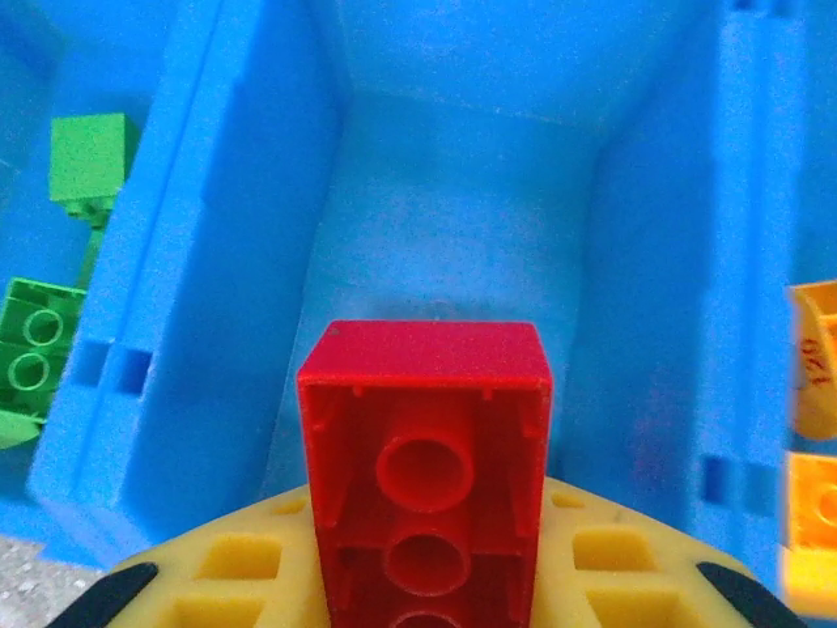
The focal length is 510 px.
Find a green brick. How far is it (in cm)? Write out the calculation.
Location: (94, 147)
Edge pixels: (91, 222), (96, 115)
Apparent size = sqrt((96 - 91)**2 + (222 - 115)**2) = 107 px
Physical size ~ 4.7 cm
Depth = focal length * physical size / apparent size = 510 * 4.7 / 107 = 22.4 cm
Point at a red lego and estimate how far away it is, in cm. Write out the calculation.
Location: (425, 415)
Edge pixels: (309, 474), (543, 474)
Apparent size = 543 - 309 = 234 px
Physical size ~ 2.9 cm
Depth = focal length * physical size / apparent size = 510 * 2.9 / 234 = 6.3 cm
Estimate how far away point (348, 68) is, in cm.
24.6
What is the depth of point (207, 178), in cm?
13.4
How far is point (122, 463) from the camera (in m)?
0.119
